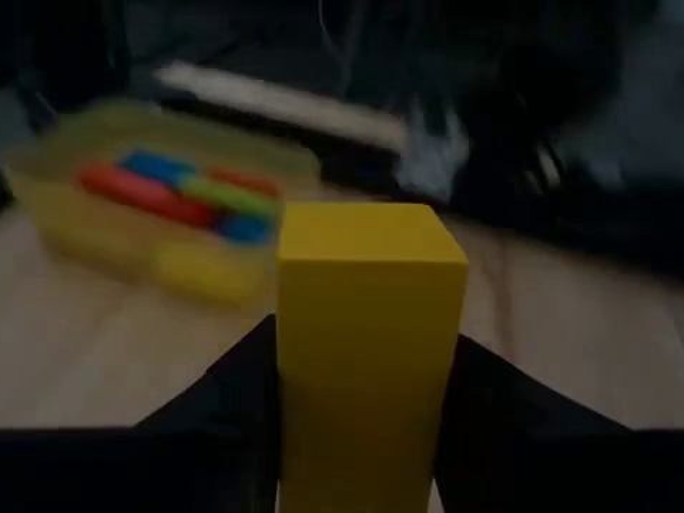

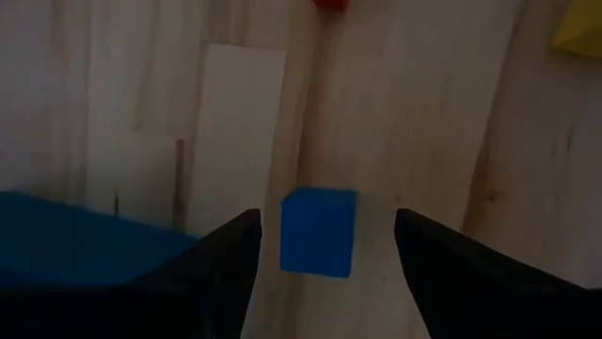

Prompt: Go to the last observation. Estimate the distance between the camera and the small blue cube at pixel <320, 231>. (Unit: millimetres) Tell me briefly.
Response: Roughly 118 mm from the viewpoint.

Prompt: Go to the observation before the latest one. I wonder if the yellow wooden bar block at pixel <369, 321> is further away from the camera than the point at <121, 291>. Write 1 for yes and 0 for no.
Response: 0

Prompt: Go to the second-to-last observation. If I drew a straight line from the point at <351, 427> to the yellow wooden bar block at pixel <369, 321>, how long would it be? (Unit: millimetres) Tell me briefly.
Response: My estimate is 22 mm.

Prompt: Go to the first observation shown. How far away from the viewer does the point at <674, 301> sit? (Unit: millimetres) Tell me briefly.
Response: That's 374 mm.

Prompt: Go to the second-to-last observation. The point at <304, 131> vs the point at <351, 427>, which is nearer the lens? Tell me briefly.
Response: It's the point at <351, 427>.

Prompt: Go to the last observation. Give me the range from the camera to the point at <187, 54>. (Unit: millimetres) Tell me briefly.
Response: The camera is 152 mm from the point at <187, 54>.

